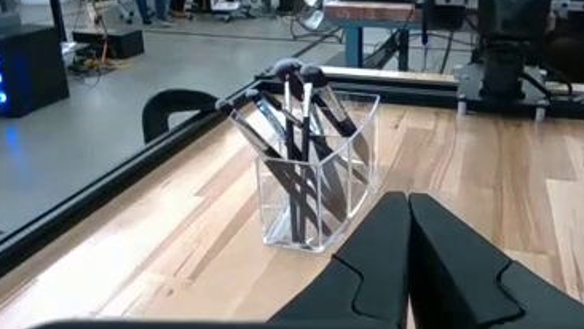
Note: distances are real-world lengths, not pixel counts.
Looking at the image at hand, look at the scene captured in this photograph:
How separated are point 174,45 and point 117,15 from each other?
19.71 inches

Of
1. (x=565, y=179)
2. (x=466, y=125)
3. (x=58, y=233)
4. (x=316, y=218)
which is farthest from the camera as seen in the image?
(x=466, y=125)

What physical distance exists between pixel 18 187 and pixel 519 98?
2.308 m

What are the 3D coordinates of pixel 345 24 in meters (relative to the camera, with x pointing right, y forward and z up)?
(0.186, 1.748, 0.481)

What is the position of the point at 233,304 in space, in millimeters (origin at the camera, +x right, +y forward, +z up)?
(-38, 372, -95)

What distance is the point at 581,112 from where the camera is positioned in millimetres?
653

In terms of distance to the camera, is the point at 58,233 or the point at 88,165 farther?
the point at 88,165

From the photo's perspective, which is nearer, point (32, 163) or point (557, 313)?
point (557, 313)

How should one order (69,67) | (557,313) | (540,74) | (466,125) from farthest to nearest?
(69,67) → (540,74) → (466,125) → (557,313)

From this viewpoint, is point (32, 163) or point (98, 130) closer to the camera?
point (32, 163)

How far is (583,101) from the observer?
650 mm

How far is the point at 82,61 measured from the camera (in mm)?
3974

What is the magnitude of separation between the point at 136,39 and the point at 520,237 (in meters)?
4.242

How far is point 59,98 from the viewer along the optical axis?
344.1cm

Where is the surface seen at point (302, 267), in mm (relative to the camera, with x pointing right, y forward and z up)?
(10, 404, -78)

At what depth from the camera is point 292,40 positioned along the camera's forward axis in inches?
177.68

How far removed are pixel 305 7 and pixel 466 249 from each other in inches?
198.58

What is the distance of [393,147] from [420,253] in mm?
525

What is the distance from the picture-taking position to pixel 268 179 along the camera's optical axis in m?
0.462

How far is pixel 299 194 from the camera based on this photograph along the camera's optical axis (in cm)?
41.9

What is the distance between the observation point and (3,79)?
3.096 m

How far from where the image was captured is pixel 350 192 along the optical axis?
1.557ft

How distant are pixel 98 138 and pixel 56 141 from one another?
0.683ft
